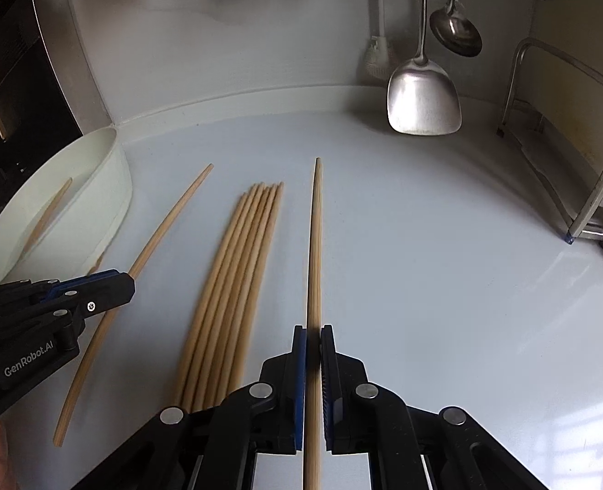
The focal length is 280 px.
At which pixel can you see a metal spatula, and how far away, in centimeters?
(423, 101), 27.7 centimeters

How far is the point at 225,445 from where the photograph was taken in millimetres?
51

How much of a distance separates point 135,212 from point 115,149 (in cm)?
8.0

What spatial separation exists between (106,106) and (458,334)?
62.6cm

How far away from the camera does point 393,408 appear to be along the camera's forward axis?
0.207ft

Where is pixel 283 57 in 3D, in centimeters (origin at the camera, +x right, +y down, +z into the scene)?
(-2.8, -27.1, 34.1)

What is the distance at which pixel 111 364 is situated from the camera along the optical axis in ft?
0.557

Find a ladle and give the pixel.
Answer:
(455, 32)

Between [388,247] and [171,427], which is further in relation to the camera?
[388,247]

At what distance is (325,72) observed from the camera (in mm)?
352

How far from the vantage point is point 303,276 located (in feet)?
0.668

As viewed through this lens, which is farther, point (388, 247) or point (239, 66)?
point (239, 66)

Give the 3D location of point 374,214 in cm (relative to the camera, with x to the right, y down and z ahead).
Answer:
(6.2, -2.7, 23.7)

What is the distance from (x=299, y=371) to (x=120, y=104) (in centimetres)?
55.3

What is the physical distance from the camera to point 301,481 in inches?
4.49

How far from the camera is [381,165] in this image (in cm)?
28.3

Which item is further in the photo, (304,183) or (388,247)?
(304,183)

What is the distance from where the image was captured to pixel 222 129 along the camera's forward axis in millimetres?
389

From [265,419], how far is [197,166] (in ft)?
1.058

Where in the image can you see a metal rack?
[602, 179]
